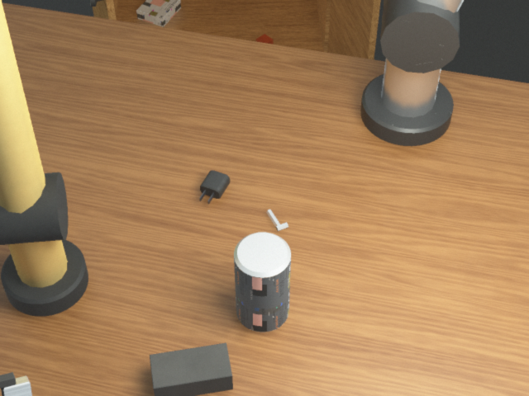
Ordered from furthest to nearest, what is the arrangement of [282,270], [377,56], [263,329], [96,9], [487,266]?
1. [377,56]
2. [96,9]
3. [487,266]
4. [263,329]
5. [282,270]

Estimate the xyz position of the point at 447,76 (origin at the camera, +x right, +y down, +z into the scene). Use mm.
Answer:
(287, -191, 1436)

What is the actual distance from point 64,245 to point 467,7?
6.365 ft

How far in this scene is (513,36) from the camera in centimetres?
268.8

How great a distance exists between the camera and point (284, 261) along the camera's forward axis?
3.428 feet

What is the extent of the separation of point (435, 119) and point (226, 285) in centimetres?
40.0

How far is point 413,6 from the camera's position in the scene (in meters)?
1.18

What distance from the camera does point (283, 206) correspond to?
1260 millimetres

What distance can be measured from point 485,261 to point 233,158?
1.254 feet

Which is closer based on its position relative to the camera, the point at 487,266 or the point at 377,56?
the point at 487,266

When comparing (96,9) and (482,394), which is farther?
(96,9)

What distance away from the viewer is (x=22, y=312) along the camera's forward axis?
3.737 ft

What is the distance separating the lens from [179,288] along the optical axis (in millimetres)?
1170

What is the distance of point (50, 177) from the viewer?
3.421 ft

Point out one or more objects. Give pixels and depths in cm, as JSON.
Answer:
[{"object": "can", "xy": [262, 281], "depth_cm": 104.1}, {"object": "box", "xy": [192, 371], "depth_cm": 105.3}]

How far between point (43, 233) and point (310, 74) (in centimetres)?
56.6

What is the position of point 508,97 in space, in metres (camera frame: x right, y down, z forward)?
(0.374, -0.154, 1.403)

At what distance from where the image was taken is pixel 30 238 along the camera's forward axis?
104.3 cm
